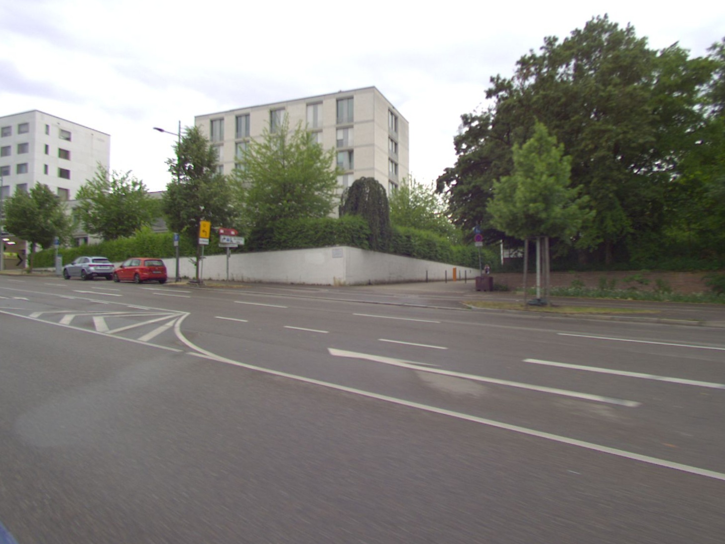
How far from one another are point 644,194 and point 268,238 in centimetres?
2181

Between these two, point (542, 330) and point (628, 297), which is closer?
point (542, 330)

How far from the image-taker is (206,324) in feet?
42.8

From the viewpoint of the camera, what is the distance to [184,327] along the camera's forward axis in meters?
12.0

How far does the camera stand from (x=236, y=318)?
14.2 meters

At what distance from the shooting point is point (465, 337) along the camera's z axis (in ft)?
34.4

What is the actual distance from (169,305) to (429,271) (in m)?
28.0

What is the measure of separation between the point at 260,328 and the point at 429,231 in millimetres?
42087

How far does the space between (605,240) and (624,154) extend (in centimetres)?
526

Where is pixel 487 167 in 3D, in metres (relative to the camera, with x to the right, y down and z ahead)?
(7.30, -5.95, 28.95)

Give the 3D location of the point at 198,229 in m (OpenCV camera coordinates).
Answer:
(-8.76, -2.20, 26.60)

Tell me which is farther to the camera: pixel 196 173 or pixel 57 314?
pixel 196 173

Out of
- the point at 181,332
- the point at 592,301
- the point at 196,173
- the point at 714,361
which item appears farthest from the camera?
the point at 196,173

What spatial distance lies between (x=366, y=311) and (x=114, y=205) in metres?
40.4

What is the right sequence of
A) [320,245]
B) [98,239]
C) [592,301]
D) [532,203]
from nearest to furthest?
[532,203] < [592,301] < [320,245] < [98,239]

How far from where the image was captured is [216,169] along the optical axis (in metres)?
29.1

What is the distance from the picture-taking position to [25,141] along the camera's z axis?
239 feet

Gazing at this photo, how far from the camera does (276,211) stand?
32.1 m

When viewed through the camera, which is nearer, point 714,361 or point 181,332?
point 714,361

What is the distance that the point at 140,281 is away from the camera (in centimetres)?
2981

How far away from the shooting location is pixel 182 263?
1526 inches

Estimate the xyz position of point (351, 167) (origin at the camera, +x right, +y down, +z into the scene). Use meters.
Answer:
(-1.57, -15.07, 73.40)

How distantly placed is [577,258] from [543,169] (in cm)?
1429
